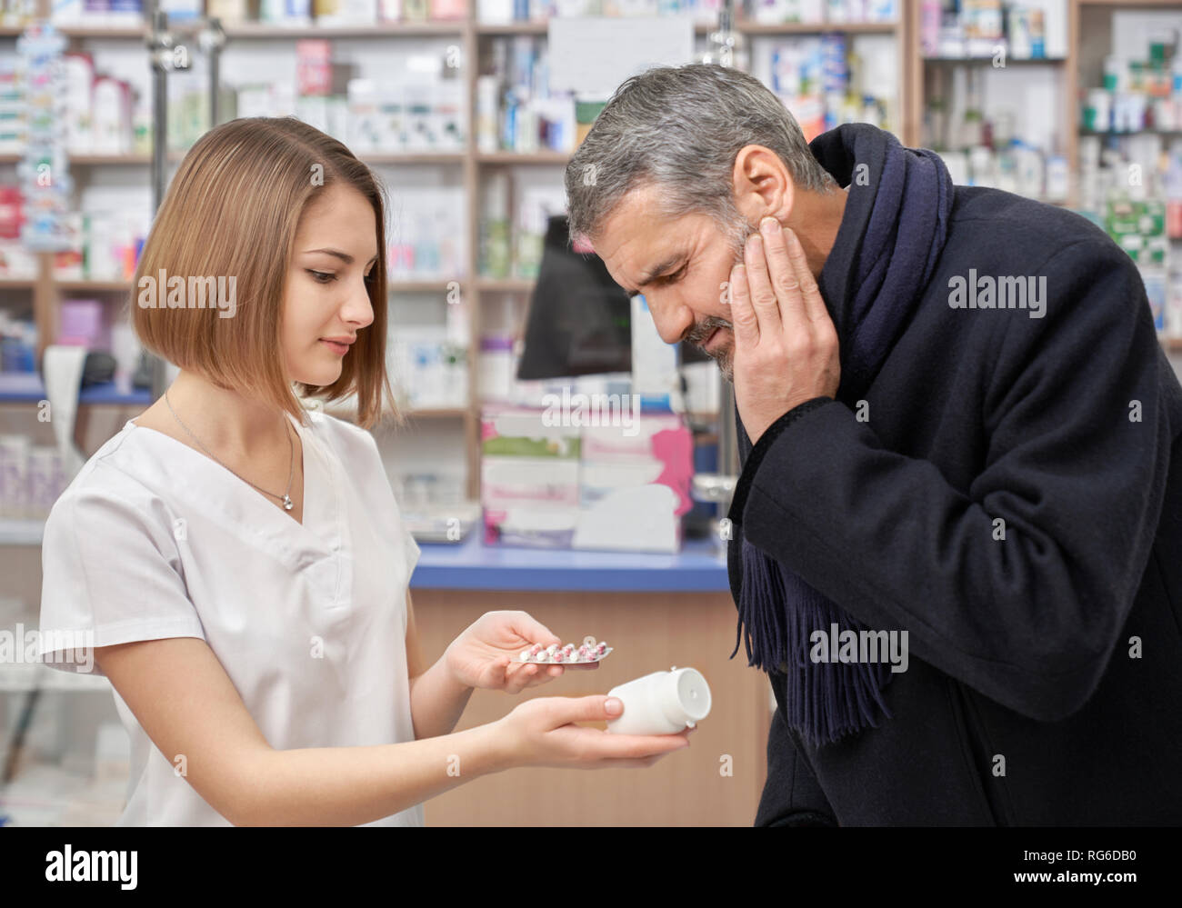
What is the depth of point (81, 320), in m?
4.914
